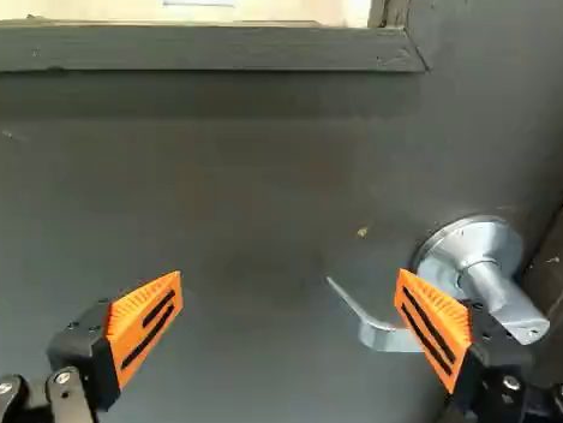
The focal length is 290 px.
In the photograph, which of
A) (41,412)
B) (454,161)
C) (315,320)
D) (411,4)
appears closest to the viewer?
(41,412)

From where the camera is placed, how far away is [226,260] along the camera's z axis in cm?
23.0

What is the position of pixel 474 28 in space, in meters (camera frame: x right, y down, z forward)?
(0.108, -0.102, 0.158)

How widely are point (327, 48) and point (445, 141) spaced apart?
0.102 metres

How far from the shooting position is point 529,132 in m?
0.190

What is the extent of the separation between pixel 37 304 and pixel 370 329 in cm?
27.4

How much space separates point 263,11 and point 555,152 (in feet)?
0.713

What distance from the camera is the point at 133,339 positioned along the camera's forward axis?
134 mm

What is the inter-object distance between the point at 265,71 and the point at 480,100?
0.442 feet

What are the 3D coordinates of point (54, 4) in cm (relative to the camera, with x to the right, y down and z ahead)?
(-12.6, -11.5, 15.5)

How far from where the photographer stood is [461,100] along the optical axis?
178 millimetres

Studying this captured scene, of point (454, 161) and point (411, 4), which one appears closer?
point (411, 4)

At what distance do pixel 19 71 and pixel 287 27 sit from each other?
150mm

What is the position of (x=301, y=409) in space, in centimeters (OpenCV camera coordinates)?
(2.5, 24.4, 35.1)

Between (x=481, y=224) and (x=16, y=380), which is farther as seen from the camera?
(x=481, y=224)

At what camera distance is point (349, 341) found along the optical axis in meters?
0.292

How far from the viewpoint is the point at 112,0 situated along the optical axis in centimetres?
15.6

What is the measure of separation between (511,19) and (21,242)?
353 mm

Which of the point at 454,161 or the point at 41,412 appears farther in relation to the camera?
the point at 454,161

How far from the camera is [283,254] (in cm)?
23.0

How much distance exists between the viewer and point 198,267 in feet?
0.762

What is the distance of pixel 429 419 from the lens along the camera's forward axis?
38.7 centimetres

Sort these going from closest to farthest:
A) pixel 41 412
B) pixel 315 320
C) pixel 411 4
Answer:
pixel 41 412
pixel 411 4
pixel 315 320
